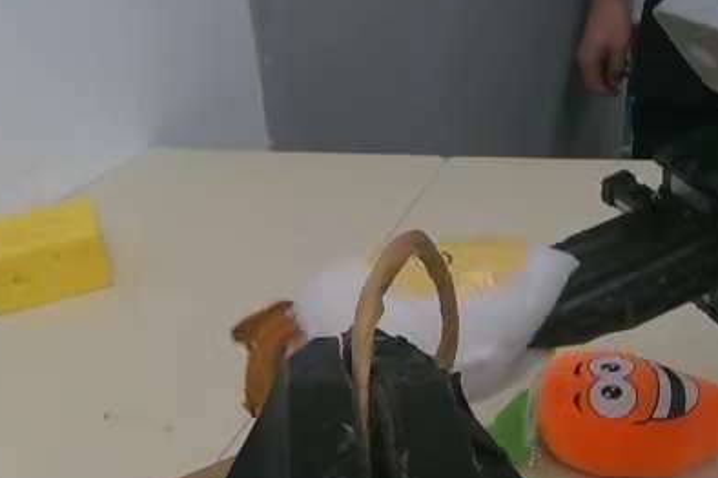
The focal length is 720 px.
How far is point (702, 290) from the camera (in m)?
0.203
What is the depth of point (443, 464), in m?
0.066
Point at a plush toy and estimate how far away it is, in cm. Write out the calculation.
Position in the image: (618, 415)
Opposite edges: (619, 477), (659, 366)
Apparent span = sqrt((659 - 619)^2 + (477 - 366)^2) = 118 px
Real span: about 5.6 cm
Depth = focal length * real span / apparent span = 720 * 5.6 / 118 = 34.2 cm
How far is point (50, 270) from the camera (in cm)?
57.4
